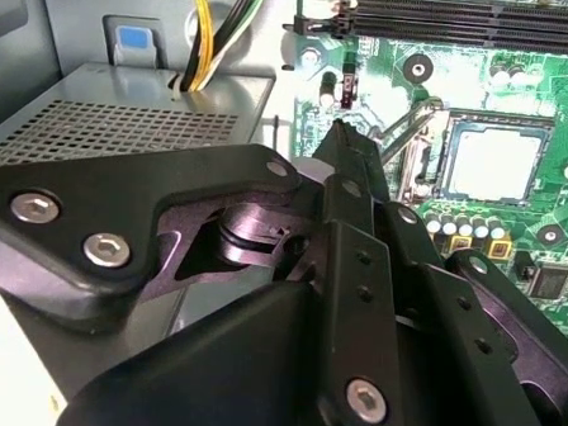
Depth of the point at x=175, y=60 from the viewer?
A: 22 centimeters
B: 13 centimeters
Answer: A
What is the direct line distance between the point at x=91, y=283 and the point at x=232, y=83?
A: 4 centimeters
B: 2 centimeters
C: 15 centimeters
D: 8 centimeters
Answer: C
Along the viewing direction, how far away is the point at x=34, y=20?
A: 10 centimeters
B: 21 centimeters
Answer: B
